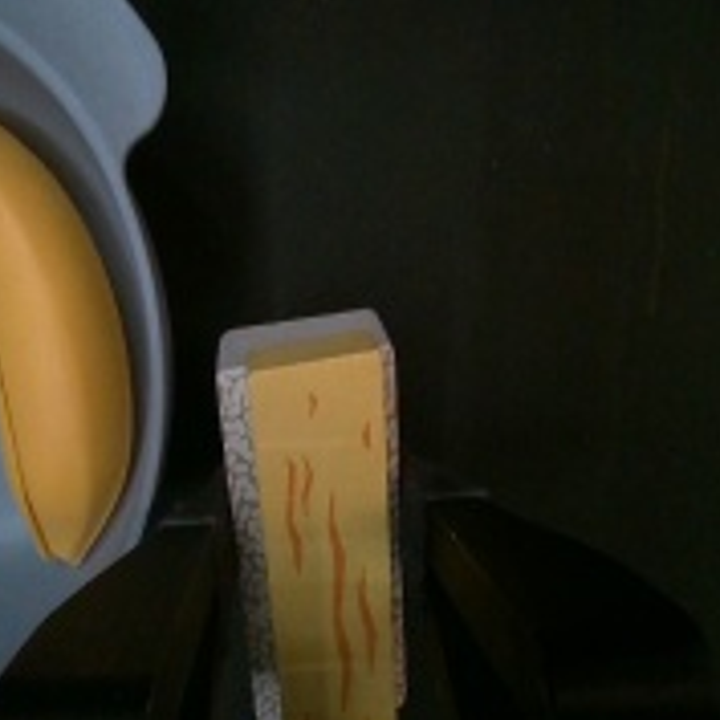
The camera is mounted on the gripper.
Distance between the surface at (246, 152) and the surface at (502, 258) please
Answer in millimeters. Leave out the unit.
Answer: 69
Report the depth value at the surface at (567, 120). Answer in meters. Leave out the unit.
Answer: 0.171
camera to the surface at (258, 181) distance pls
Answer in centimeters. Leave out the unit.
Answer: 16.1
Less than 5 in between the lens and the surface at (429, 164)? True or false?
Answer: false
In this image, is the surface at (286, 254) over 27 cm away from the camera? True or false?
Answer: false
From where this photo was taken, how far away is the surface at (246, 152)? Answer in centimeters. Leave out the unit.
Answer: 16.0
